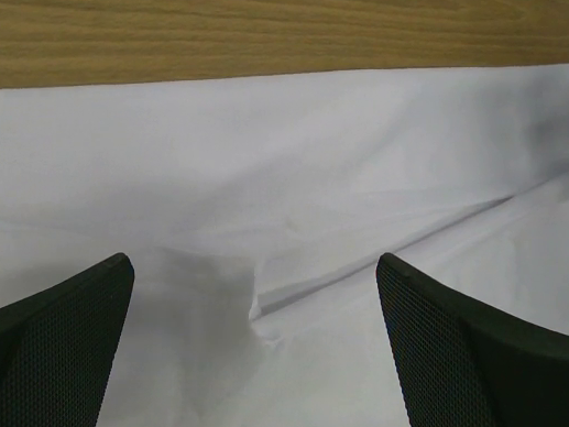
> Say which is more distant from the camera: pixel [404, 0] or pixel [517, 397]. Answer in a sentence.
Comparing pixel [404, 0] with pixel [517, 397], the object at greater depth is pixel [404, 0].
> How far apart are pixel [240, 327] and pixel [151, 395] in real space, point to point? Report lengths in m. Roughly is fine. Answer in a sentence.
Pixel [151, 395] lies at a distance from pixel [240, 327] of about 0.05 m.
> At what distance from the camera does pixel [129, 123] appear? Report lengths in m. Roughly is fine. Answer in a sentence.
Along the camera's viewing axis, pixel [129, 123] is 0.20 m out.
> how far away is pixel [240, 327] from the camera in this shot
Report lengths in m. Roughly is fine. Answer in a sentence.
The image puts pixel [240, 327] at a depth of 0.22 m.
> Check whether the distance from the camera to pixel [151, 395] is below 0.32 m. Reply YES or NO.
YES
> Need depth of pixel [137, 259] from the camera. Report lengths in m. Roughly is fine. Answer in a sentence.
In camera coordinates, pixel [137, 259] has a depth of 0.20 m.
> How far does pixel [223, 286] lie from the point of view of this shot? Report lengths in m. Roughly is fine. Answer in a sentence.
Looking through the camera, pixel [223, 286] is about 0.22 m away.
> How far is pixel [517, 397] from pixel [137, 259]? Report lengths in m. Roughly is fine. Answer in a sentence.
Taking depth into account, pixel [517, 397] and pixel [137, 259] are 0.17 m apart.
